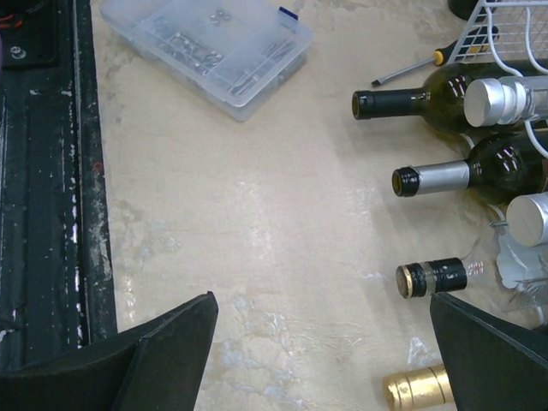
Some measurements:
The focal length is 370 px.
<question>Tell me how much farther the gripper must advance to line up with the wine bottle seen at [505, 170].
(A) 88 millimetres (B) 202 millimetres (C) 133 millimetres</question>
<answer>(B) 202 millimetres</answer>
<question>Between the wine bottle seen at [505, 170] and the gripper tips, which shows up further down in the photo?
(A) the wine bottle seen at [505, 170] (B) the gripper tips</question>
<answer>(B) the gripper tips</answer>
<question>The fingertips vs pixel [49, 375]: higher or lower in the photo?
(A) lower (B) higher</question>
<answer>(B) higher</answer>
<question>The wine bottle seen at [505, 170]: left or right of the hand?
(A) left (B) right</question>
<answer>(B) right</answer>
